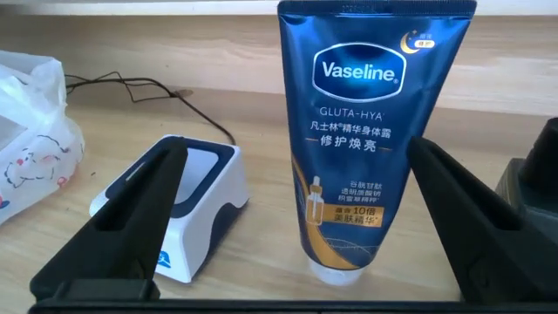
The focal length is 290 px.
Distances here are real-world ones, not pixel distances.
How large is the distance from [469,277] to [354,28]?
94mm

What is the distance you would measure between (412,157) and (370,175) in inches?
1.24

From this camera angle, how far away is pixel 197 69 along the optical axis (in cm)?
58.9

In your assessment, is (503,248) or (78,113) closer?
(503,248)

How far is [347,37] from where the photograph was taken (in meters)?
0.113

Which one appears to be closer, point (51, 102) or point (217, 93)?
point (51, 102)

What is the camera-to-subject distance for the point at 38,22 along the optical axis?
2.122ft

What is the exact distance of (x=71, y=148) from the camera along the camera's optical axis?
0.357m

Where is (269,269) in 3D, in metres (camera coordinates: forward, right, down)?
(0.241, -0.007, 0.093)

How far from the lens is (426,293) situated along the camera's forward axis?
218mm

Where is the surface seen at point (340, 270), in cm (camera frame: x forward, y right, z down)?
(20.1, 4.4, 7.9)

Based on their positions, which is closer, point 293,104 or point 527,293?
point 527,293

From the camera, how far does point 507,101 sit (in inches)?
17.10

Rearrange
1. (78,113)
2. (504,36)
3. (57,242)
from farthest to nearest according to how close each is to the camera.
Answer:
(78,113), (504,36), (57,242)

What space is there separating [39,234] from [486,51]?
1.983ft

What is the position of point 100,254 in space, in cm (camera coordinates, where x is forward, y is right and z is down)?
(6.7, -4.2, 2.2)

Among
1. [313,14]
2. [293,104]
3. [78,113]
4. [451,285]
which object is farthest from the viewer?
[78,113]

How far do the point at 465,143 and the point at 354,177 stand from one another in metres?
0.318

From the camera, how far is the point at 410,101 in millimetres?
121

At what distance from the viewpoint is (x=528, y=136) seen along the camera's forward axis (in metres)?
0.389

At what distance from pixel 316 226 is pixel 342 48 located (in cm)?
10.8

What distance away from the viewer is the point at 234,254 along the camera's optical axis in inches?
10.10

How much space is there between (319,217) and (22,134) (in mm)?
368
